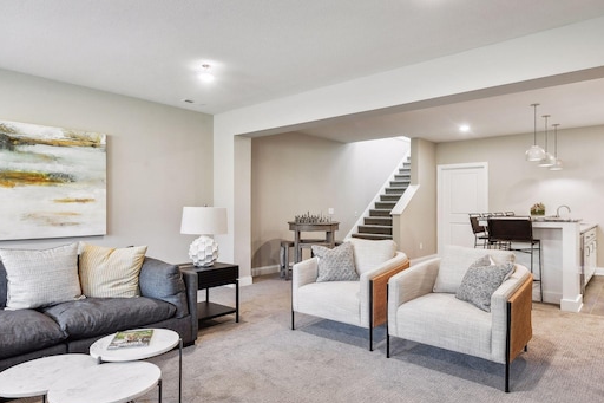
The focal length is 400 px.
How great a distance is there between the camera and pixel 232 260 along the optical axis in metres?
5.76

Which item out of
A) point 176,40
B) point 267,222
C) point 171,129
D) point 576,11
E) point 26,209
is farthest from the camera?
point 267,222

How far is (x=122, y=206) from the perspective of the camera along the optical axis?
16.6ft

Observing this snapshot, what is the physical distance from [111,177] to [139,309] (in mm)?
2418

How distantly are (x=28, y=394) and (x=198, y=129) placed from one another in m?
4.63

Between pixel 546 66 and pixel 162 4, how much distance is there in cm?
292

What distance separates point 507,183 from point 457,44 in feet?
16.5

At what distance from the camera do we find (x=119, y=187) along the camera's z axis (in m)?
5.05

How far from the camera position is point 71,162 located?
4.60 meters

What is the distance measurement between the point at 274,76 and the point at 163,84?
4.29 ft

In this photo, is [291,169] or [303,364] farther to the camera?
[291,169]

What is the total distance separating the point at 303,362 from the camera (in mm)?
3001

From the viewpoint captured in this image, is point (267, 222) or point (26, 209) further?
point (267, 222)

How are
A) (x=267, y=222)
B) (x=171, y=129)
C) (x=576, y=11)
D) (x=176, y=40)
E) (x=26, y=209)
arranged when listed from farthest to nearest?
(x=267, y=222) → (x=171, y=129) → (x=26, y=209) → (x=176, y=40) → (x=576, y=11)

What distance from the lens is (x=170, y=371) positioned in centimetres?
286

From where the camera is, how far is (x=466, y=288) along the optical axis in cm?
301

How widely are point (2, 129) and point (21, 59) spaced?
73cm

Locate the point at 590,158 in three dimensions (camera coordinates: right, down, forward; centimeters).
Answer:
(494, -72, 673)

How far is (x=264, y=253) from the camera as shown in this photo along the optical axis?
6.87 meters

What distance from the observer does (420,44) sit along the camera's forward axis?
345 centimetres

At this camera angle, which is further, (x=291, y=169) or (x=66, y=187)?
(x=291, y=169)

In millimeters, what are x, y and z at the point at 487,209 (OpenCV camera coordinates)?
(3662, 165, 7796)

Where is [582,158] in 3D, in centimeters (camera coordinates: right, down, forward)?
(485, -73, 681)
